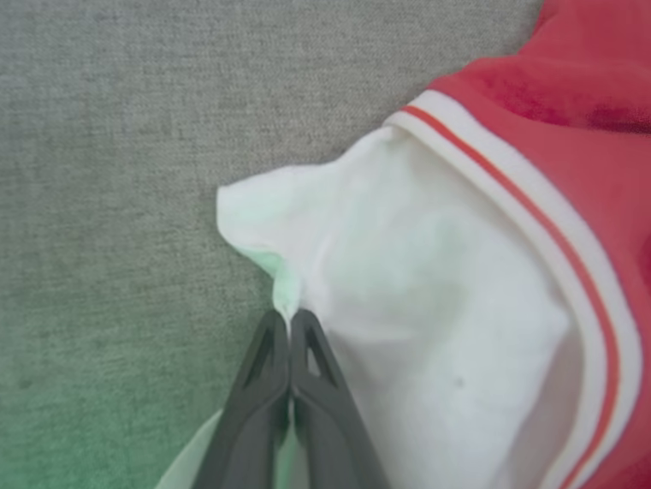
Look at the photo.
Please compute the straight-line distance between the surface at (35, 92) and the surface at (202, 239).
2.1 in
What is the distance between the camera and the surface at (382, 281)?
3.8 in
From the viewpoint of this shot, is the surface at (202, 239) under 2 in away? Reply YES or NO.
NO
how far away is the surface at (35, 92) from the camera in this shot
3.8 in
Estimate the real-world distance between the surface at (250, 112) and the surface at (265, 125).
0.2 in
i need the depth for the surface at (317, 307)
3.7 in
